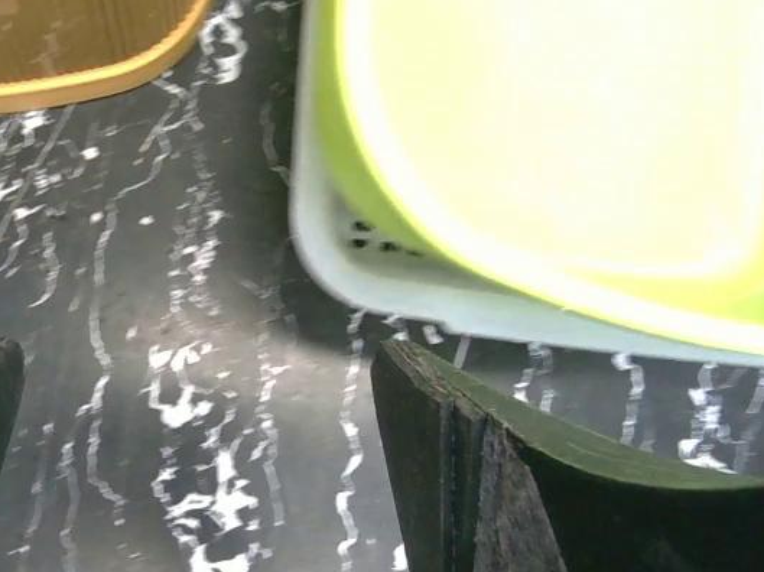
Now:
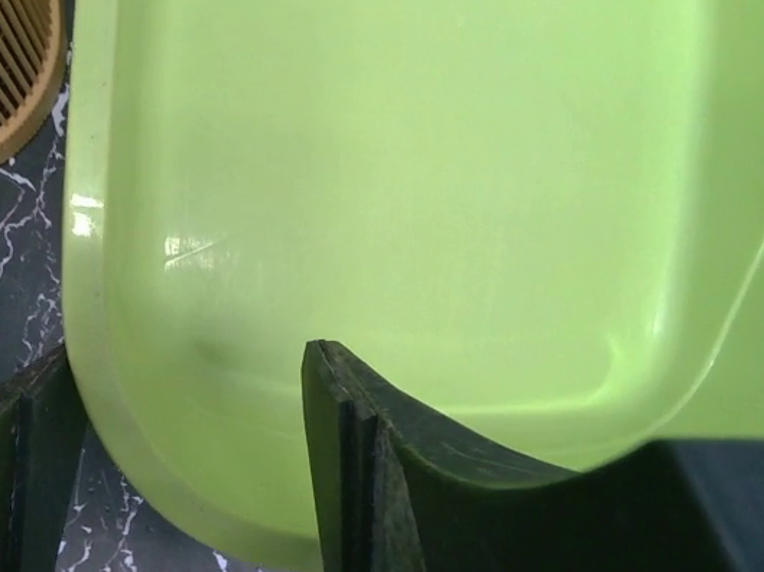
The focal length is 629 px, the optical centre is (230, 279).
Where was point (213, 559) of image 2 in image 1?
[340, 426]
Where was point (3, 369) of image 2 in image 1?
[158, 249]
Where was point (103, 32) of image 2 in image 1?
out of view
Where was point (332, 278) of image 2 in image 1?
[478, 132]
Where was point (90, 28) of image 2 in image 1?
out of view
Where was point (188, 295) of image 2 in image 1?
hidden
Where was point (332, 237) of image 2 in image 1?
[478, 98]
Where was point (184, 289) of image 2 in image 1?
hidden
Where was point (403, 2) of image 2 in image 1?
out of view
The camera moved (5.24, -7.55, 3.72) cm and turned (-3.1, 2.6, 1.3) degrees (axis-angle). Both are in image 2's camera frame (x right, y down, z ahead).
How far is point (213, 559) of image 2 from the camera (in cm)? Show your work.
Match in image 1: (340, 426)
Lens distortion: small
With the camera's turn undone = (340, 426) rotated by (3.1, -2.6, -1.3) degrees = (313, 387)
Shift in y = 387 − 559 = -172 px
Pixels from centre = 387 − 279 = 108 px
Depth = (focal length × move down − pixels from centre × move ahead) / shift = (629 × (-7.55) − 108 × 3.72) / (-172) = (-4748.95 − 401.76) / (-172) = -5150.71 / (-172) = 29.9 cm
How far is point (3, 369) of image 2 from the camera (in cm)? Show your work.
Match in image 1: (158, 249)
Lens distortion: small
With the camera's turn undone = (158, 249) rotated by (3.1, -2.6, -1.3) degrees = (127, 216)
Shift in y = 216 − 369 = -153 px
Pixels from centre = 216 − 279 = -63 px
Depth = (focal length × move down − pixels from centre × move ahead) / shift = (629 × (-7.55) − (-63) × 3.72) / (-153) = (-4748.95 − (-234.36)) / (-153) = -4514.59 / (-153) = 29.5 cm
